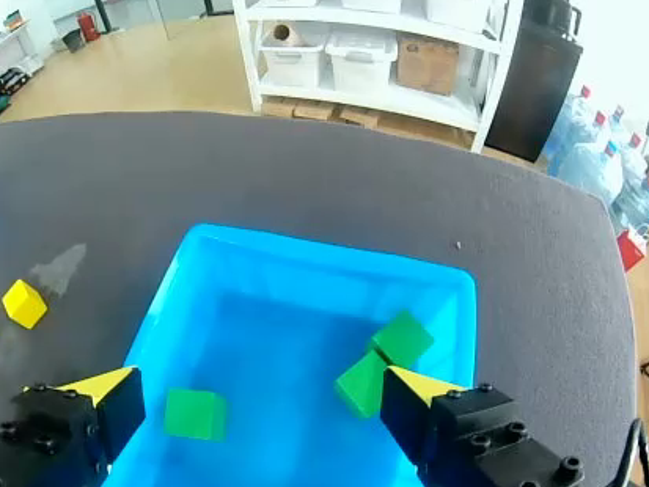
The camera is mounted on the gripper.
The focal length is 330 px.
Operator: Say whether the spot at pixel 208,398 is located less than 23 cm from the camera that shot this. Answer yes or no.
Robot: Yes
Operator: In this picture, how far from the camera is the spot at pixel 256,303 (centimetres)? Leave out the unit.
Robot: 23.1
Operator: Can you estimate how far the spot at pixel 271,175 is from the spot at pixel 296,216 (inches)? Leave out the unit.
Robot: 2.3
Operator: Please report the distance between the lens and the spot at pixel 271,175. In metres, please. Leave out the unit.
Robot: 0.312
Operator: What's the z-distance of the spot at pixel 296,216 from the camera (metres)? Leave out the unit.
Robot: 0.284
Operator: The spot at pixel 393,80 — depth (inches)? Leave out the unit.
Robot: 56.1
